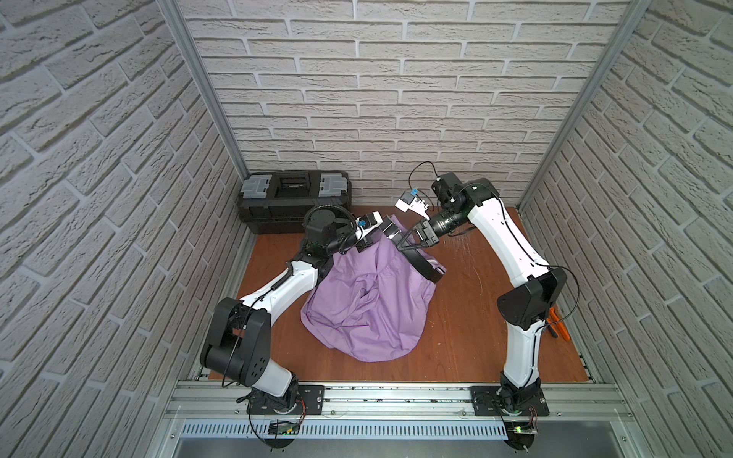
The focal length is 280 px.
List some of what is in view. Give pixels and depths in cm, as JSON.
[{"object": "aluminium base rail", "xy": [345, 412], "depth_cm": 74.1}]
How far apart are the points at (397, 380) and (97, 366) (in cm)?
68.2
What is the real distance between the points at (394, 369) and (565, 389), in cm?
49.1
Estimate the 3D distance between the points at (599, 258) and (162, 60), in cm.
133.1
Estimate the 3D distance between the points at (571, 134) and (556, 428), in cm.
91.3
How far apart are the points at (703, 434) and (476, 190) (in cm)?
69.1
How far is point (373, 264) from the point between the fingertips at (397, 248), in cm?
16.1
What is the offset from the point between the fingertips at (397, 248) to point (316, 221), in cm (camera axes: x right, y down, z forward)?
-19.3, -6.7, -6.9
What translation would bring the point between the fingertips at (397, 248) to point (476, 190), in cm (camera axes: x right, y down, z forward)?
15.8, -13.0, -12.2
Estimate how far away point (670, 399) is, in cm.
64.0
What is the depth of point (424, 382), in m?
0.796
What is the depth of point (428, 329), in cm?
89.2
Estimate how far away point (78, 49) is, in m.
0.494
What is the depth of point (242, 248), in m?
1.138
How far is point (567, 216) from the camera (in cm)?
98.4
